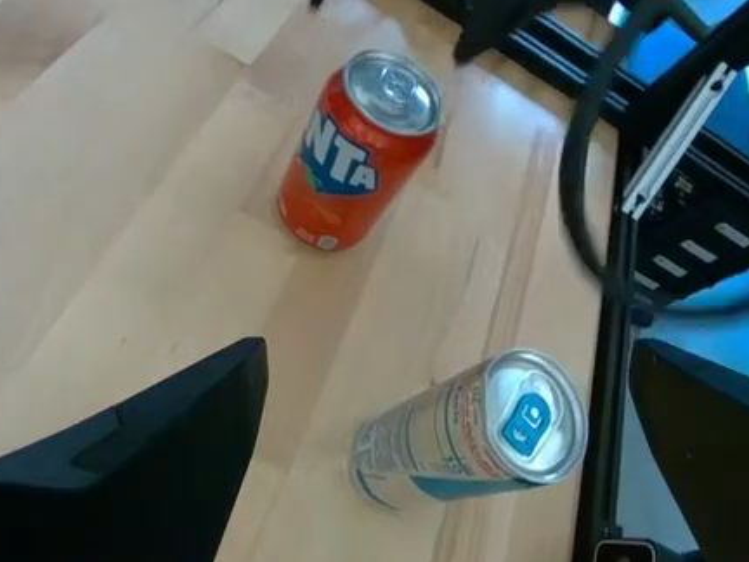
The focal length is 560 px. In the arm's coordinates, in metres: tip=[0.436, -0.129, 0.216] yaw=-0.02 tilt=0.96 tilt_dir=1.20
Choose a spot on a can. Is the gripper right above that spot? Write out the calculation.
Can: at (368, 137)
Where the gripper would land: (221, 500)
Offset right in the image ~ 0.024 m
Offset up in the image ~ 0.152 m
Image right, in the arm's axes = (cos(yaw), sin(yaw)) = (cos(-0.02), sin(-0.02)) = (1.000, -0.020)
Image up, in the arm's axes = (-sin(yaw), cos(yaw)) = (0.020, 1.000)
Move = offset right * image right + offset up * image up = 0.024 * (1.000, -0.020) + 0.152 * (0.020, 1.000) = (0.027, 0.152) m
Target = tip + move = (0.436, -0.129) + (0.027, 0.152) = (0.463, 0.023) m
Length of the move = sqrt(0.027**2 + 0.152**2) = 0.154 m
Lined up (within 0.02 m)? 0.154 >= 0.02, so no
